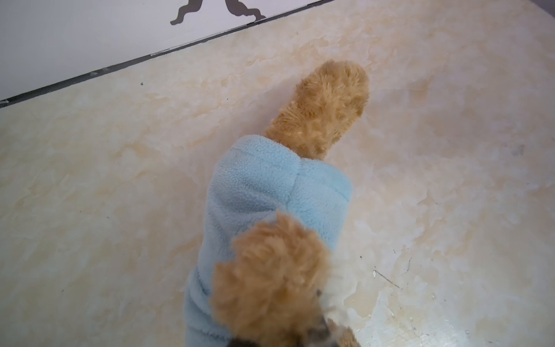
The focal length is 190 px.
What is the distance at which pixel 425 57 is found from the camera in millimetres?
350

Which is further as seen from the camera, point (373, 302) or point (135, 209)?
point (135, 209)

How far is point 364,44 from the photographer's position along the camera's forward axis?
37.1 centimetres

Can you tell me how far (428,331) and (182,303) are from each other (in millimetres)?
279

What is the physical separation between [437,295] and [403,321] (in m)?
0.049

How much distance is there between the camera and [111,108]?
0.351 metres

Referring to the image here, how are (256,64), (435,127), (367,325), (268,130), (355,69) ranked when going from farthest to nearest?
(256,64)
(435,127)
(367,325)
(355,69)
(268,130)

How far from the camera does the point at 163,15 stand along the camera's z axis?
0.378 metres

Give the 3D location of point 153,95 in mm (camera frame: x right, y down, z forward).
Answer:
(-234, -120, 356)

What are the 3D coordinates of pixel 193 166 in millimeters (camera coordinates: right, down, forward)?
(-133, 2, 297)

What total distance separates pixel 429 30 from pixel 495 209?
0.324 meters

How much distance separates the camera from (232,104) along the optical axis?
0.337m

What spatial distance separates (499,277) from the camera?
22.2 cm

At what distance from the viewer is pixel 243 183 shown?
0.121 meters

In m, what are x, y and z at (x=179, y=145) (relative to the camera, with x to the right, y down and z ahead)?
(-0.163, -0.030, 0.313)

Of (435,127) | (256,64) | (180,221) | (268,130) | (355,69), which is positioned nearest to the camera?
(268,130)

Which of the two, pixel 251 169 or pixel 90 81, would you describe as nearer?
pixel 251 169

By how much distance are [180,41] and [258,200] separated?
0.454 m

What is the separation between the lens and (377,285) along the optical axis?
226mm

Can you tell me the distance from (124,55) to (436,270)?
63.5cm

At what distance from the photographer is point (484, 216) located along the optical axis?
246 mm

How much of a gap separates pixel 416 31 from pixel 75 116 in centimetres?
65.7

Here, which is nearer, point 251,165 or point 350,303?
point 251,165
